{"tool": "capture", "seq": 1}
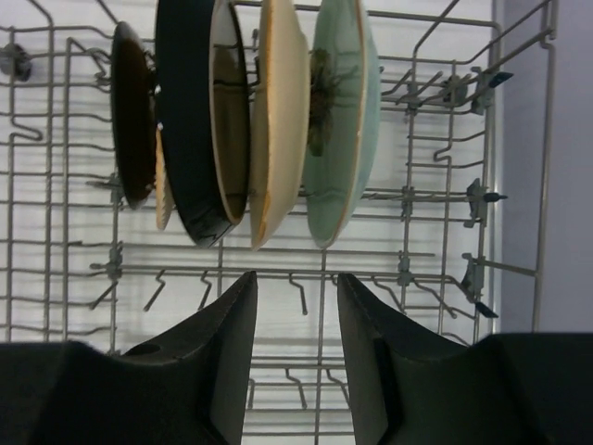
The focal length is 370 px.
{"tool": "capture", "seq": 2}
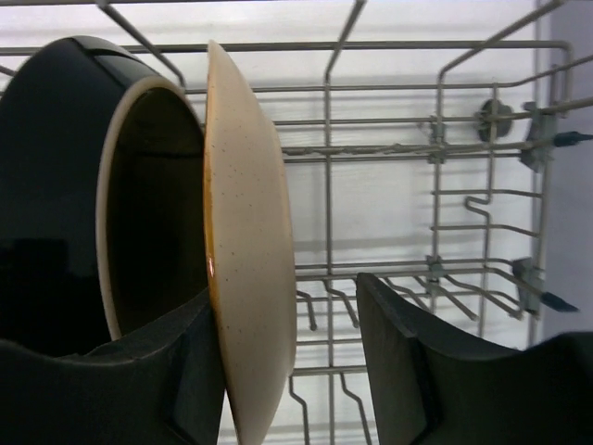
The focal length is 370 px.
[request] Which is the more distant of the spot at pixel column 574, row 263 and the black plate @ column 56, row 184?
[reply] the spot at pixel column 574, row 263
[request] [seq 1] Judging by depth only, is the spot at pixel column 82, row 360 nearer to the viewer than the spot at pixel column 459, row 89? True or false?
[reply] true
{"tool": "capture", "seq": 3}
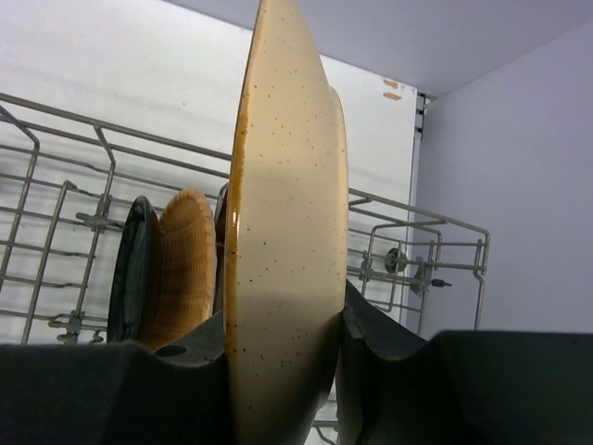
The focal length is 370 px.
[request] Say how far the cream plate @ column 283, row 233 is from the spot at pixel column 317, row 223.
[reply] 0.5 inches
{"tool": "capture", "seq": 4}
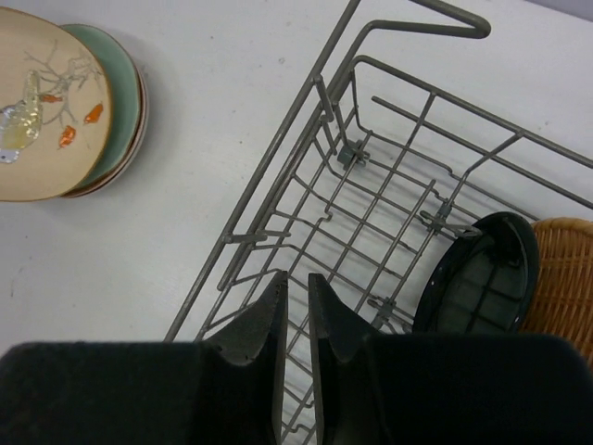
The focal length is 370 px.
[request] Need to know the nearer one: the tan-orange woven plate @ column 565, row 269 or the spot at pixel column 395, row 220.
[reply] the tan-orange woven plate @ column 565, row 269
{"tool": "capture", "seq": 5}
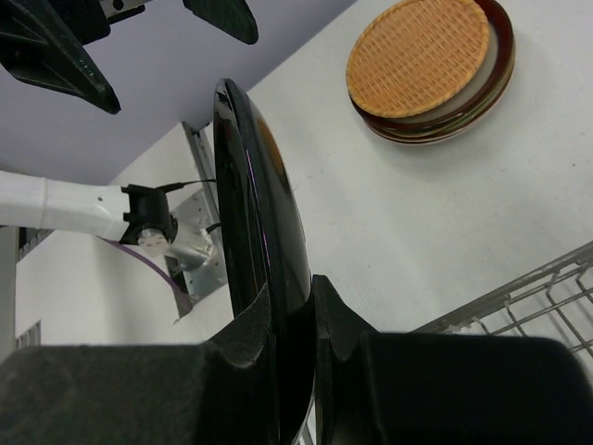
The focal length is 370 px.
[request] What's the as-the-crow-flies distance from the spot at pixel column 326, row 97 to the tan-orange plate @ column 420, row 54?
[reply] 7.5 inches
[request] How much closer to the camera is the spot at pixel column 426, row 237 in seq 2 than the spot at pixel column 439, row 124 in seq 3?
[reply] 8.9 inches
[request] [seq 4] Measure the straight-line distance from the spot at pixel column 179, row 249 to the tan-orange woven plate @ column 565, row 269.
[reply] 14.9 inches
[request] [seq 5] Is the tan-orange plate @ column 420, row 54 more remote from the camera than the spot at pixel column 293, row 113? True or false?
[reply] false
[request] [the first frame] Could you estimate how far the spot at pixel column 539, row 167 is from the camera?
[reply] 16.2 inches
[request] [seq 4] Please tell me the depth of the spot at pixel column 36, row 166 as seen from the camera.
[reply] 16.5 inches
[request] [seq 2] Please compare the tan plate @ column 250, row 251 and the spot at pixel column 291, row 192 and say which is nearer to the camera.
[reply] the tan plate @ column 250, row 251
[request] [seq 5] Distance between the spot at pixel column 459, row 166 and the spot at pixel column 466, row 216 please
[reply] 2.7 inches
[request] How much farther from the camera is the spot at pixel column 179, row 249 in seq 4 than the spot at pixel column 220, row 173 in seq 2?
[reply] 13.0 inches
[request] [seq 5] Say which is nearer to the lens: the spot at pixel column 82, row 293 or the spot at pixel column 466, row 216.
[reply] the spot at pixel column 466, row 216
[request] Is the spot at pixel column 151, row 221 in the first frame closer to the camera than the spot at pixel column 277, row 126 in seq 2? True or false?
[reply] false
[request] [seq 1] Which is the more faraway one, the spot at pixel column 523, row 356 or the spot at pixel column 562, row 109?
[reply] the spot at pixel column 562, row 109
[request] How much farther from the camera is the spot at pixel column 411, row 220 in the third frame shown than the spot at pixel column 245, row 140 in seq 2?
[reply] 16.1 inches
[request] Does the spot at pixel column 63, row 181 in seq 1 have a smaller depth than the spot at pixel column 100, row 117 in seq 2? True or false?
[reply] false
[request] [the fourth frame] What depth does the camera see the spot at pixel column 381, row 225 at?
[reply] 15.5 inches
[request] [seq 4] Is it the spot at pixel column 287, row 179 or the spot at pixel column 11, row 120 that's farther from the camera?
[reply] the spot at pixel column 11, row 120
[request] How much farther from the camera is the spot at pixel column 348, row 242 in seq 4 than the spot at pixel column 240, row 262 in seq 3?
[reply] 12.6 inches
